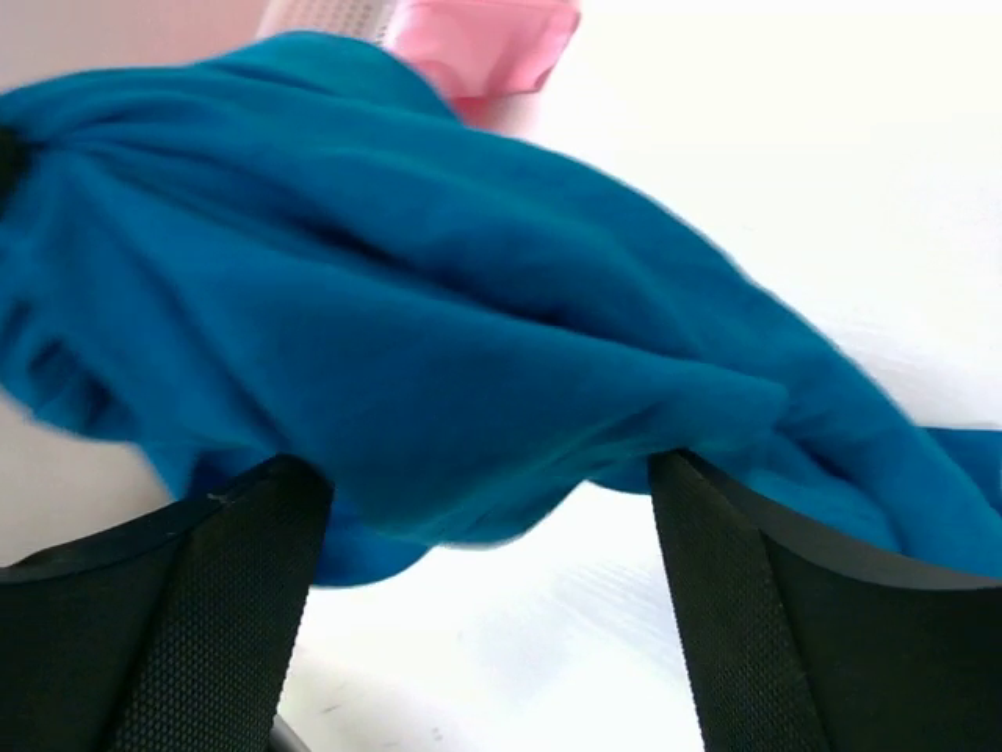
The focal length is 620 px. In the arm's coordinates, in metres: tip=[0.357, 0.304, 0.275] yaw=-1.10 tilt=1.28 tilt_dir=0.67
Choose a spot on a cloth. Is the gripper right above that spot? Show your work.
Cloth: at (266, 254)
Going straight down, the gripper lands at: (490, 450)
Gap right in the image ≈ 0.005 m (measured parallel to the ground, though from here the point appears left of the landing spot)
Gap up in the image ≈ 0.017 m
Image right, in the arm's axes = (cos(yaw), sin(yaw)) = (cos(-1.10), sin(-1.10)) = (0.454, -0.891)
Image up, in the arm's axes = (-sin(yaw), cos(yaw)) = (0.891, 0.454)
Move = gap right × image right + gap up × image up = 0.005 × (0.454, -0.891) + 0.017 × (0.891, 0.454) = (0.017, 0.003) m
New position = tip + move = (0.357, 0.304) + (0.017, 0.003) = (0.374, 0.307) m
Distance to move = √(0.017² + 0.003²) = 0.017 m
Lined up (within 0.02 m)? 0.017 < 0.02, so yes
